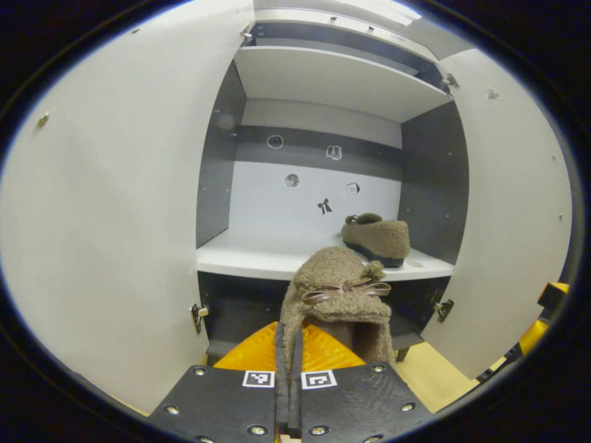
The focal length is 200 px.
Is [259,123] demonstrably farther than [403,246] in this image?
Yes

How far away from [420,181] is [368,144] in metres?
0.227

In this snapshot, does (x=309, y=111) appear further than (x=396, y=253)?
Yes

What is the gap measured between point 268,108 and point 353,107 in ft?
0.997

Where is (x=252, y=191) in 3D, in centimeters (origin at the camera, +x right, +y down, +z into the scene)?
(-12.8, -10.2, 57.6)

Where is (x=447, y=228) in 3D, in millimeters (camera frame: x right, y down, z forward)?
(377, 18, 378)

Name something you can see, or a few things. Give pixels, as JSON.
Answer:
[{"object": "white shelf", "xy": [258, 255]}, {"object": "fuzzy brown shoe", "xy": [341, 289]}]

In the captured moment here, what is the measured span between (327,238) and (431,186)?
0.359 meters

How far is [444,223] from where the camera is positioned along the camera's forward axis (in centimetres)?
39.5

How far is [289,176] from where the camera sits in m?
0.578

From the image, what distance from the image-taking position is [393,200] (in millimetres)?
629

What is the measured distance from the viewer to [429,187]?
0.464m

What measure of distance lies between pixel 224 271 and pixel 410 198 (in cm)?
57.3

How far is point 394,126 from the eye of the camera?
60.4cm

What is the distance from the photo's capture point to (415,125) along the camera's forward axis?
52.7 cm

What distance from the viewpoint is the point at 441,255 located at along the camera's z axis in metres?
0.386

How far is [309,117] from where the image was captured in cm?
56.3
